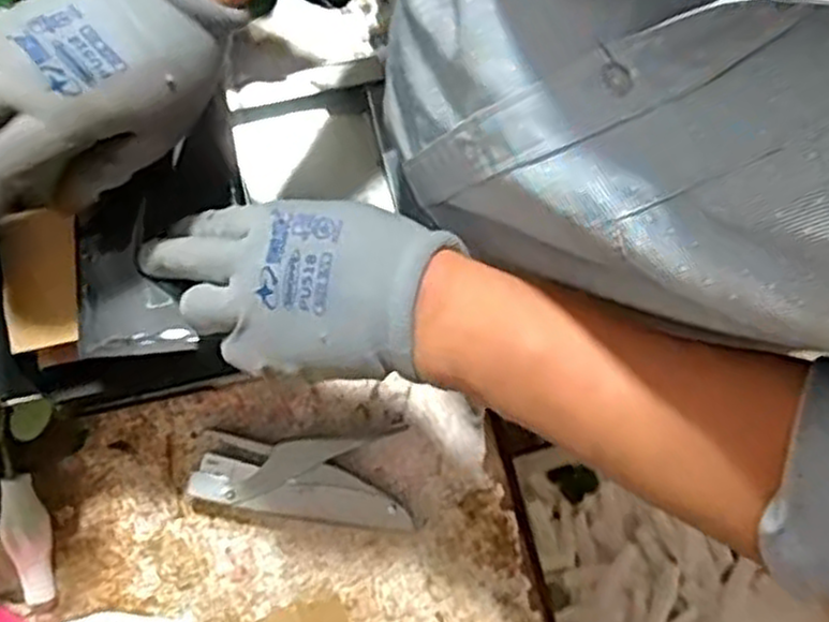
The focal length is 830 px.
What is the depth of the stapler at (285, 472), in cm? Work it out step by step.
Edge pixels: (187, 497), (390, 494)
Actual size ≈ 14.0 cm
Size in the image = √((390 - 187)² + (497 - 494)²) = 203 px
Depth = focal length · actual size / size in the image = 830 · 14.0 / 203 = 57.2 cm
